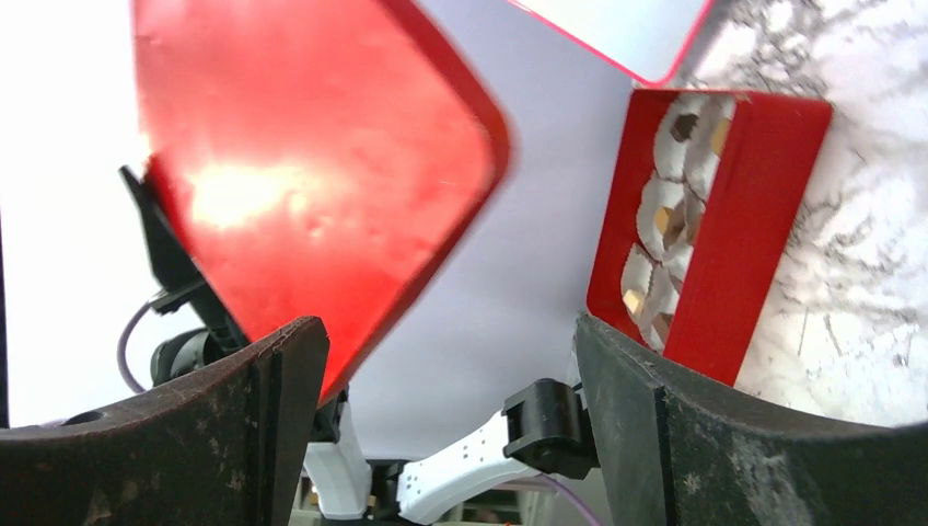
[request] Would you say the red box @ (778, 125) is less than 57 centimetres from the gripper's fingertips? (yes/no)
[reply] Yes.
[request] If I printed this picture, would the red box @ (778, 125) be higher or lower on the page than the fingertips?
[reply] Higher.
